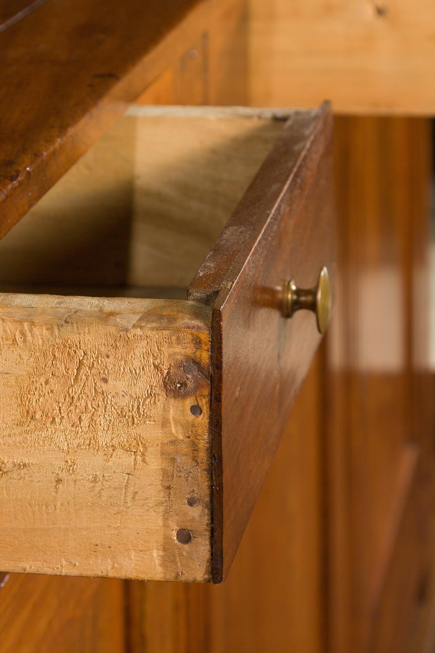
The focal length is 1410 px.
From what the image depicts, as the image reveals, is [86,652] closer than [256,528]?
Yes

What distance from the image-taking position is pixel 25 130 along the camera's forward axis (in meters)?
0.57

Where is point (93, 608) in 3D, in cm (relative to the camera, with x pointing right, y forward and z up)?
(-7, 77, -15)

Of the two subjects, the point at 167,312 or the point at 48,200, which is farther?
the point at 48,200

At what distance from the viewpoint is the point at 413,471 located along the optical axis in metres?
2.16

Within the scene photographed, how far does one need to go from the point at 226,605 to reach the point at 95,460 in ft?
1.91

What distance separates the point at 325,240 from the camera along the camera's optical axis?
2.43ft

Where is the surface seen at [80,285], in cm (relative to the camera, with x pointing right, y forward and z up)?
(-8, 78, 2)

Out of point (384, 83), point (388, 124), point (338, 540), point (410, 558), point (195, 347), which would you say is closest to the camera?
point (195, 347)

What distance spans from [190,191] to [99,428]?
0.28 m

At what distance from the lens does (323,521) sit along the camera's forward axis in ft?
4.75

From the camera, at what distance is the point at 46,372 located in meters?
0.50

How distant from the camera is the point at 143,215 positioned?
0.77 meters

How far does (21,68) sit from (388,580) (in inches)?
54.4

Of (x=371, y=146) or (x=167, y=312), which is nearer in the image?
(x=167, y=312)

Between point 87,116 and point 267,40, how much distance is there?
0.51 meters

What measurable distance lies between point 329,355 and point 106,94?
2.65 feet

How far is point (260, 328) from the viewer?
1.87 ft

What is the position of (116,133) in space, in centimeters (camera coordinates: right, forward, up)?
(-5, 76, 10)

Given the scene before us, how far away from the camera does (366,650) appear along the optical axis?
1.75 m

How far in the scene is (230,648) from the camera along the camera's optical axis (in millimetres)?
1090

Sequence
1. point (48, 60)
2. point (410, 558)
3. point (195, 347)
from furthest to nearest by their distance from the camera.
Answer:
1. point (410, 558)
2. point (48, 60)
3. point (195, 347)

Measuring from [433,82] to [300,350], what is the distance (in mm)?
443
